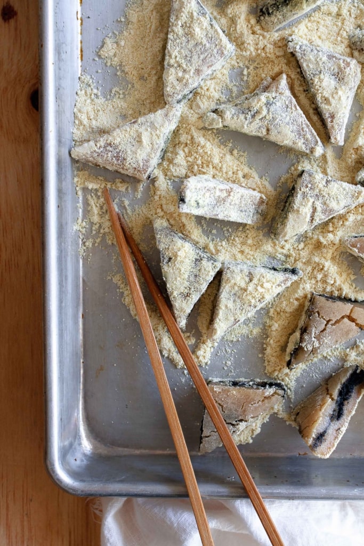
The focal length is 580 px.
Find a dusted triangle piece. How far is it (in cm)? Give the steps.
Position in the image: (270, 117)
Edges: (223, 104), (322, 145)
Size in the image = √((322 − 223)² + (145 − 104)²) = 107 px
Actual size ≈ 5.6 cm
Depth = focal length × actual size / size in the image = 580 × 5.6 / 107 = 30.4 cm
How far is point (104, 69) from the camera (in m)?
0.31
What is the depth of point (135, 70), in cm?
30.8
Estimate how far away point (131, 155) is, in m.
0.30
